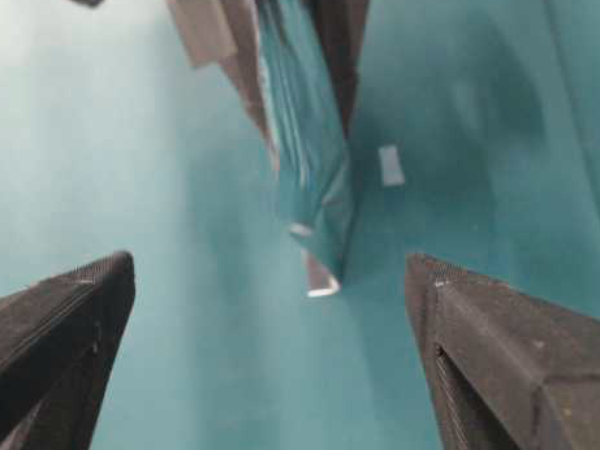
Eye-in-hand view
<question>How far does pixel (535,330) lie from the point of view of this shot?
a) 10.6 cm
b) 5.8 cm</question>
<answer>a)</answer>
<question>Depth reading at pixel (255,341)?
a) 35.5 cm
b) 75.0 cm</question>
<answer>a)</answer>
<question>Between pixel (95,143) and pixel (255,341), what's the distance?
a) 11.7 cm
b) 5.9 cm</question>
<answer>a)</answer>
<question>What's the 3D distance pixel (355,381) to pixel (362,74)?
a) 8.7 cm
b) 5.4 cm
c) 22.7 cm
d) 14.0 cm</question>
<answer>d)</answer>
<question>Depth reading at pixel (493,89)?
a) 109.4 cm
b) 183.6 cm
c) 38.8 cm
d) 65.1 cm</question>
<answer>c)</answer>
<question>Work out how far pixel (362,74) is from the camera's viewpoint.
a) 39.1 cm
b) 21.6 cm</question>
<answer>a)</answer>
